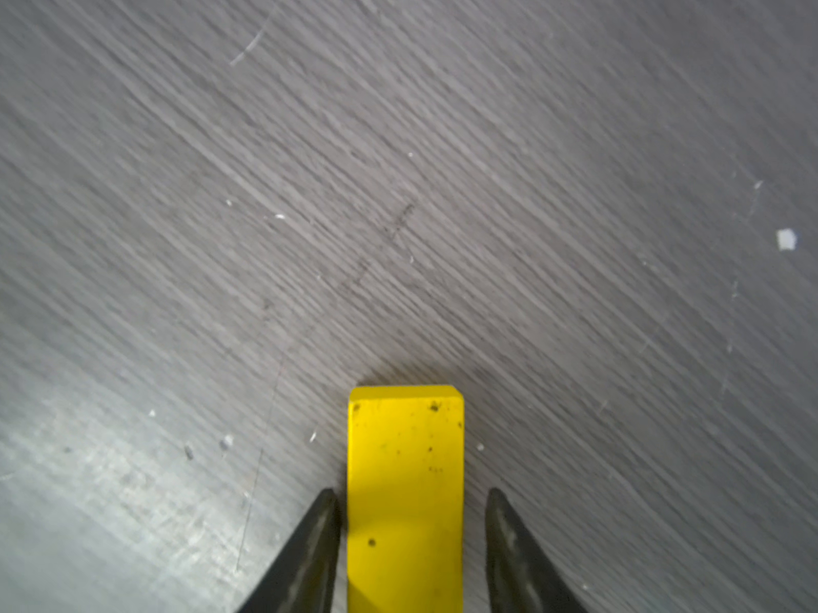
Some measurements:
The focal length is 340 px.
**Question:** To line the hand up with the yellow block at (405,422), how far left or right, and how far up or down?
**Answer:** left by 0.4 centimetres; up by 3.1 centimetres

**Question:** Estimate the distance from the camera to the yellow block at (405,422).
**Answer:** 7.9 centimetres

